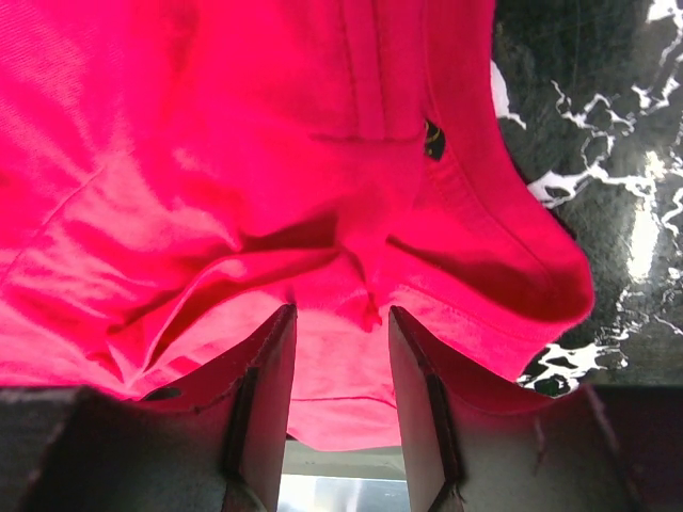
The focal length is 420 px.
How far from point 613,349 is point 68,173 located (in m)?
0.23

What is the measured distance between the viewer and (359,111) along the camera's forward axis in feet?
0.27

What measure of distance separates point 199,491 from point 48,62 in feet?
0.37

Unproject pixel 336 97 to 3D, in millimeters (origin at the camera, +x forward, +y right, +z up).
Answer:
(83, -2, 32)

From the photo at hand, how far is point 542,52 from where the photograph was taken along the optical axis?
0.10 metres

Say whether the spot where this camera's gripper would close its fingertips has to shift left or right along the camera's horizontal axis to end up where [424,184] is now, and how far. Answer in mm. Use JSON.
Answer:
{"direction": "right", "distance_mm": 25}

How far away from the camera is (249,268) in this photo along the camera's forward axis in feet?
0.49

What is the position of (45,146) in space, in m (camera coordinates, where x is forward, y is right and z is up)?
(0.128, -0.093, 0.035)

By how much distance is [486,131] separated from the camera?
0.11 metres

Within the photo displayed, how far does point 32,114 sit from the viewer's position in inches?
4.71

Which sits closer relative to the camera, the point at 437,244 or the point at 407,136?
the point at 407,136

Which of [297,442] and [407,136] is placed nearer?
[407,136]

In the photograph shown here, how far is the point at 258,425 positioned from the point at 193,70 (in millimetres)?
82

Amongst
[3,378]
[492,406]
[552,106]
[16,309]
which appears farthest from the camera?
[3,378]

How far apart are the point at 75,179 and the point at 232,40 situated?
8.5 cm

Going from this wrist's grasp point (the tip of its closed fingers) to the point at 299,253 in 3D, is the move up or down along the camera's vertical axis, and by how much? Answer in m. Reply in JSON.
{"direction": "up", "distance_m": 0.022}

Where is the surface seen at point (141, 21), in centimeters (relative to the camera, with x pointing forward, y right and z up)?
(9.4, -4.7, 5.4)

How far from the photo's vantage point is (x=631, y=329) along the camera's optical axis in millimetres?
181

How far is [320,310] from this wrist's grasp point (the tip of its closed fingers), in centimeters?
1.0

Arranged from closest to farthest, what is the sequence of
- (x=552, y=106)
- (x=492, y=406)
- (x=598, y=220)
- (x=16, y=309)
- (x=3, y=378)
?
(x=492, y=406), (x=552, y=106), (x=598, y=220), (x=16, y=309), (x=3, y=378)

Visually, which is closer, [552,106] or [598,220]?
[552,106]

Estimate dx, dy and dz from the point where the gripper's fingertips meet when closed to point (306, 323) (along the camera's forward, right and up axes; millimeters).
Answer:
(39, -16, -9)

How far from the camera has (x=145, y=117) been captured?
0.11 metres

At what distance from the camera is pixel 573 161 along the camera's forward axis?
11.9 centimetres

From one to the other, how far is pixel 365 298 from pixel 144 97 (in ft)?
0.31

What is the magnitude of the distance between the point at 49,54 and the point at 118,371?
0.536ft

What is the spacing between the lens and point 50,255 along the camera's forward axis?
0.16 m
